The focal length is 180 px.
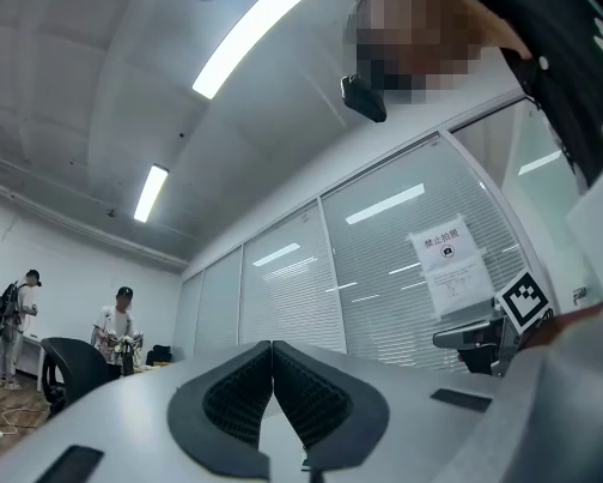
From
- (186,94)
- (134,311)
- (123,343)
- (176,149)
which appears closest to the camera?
(123,343)

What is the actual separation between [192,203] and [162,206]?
67.1cm

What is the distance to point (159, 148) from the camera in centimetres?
202.6

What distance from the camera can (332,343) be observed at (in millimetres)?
1036

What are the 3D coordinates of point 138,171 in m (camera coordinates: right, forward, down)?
(-2.664, 2.204, -1.230)

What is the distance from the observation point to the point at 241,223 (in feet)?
7.557

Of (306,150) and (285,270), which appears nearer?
(285,270)

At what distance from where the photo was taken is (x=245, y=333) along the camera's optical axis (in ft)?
4.999

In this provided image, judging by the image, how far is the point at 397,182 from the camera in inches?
46.24

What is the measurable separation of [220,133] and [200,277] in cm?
219.2

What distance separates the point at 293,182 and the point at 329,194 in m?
0.533

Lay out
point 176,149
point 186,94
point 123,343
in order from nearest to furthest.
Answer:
point 123,343
point 186,94
point 176,149

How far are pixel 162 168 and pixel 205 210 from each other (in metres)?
1.641

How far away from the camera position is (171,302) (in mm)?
2937

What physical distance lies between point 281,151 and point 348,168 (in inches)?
48.87

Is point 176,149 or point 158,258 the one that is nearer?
point 176,149

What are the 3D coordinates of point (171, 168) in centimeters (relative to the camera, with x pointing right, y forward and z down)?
(-198.8, 230.3, -119.3)

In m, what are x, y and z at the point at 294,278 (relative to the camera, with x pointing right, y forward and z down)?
(-0.049, 1.422, 0.296)

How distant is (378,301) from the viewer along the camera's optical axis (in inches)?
38.63

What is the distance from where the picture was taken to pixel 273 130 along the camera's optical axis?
2.111 m

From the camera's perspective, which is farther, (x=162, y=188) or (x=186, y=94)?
(x=162, y=188)

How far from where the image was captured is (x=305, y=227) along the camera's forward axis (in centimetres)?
155.6

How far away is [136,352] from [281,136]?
2.968 meters
